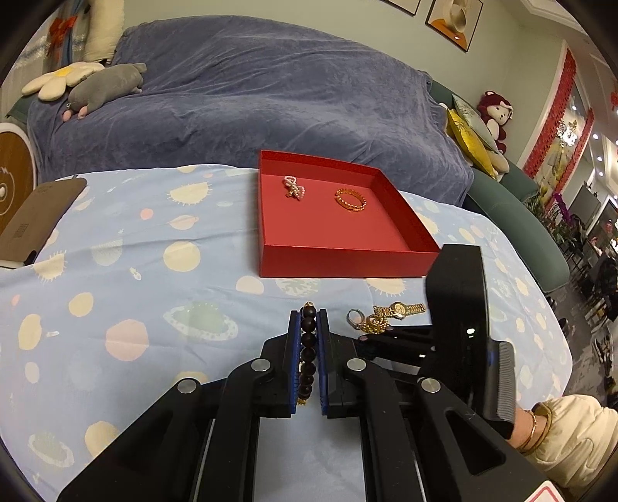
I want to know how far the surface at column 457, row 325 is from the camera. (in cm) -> 8.7 centimetres.
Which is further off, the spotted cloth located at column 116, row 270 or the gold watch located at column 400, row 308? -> The gold watch sits farther back.
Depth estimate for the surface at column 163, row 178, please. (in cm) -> 33.3 centimetres from the camera.
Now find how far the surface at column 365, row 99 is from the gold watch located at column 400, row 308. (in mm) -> My estimate is 1250 millimetres.
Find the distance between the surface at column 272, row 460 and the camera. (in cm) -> Looks like 13.5 centimetres.
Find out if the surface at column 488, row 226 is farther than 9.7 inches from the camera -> yes
